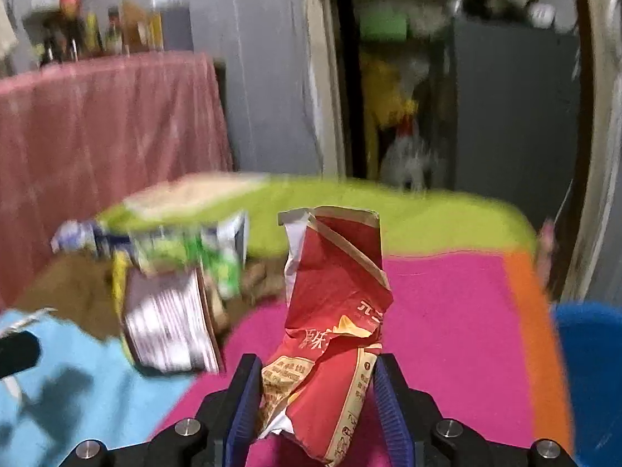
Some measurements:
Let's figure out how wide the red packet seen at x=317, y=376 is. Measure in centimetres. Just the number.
3.5
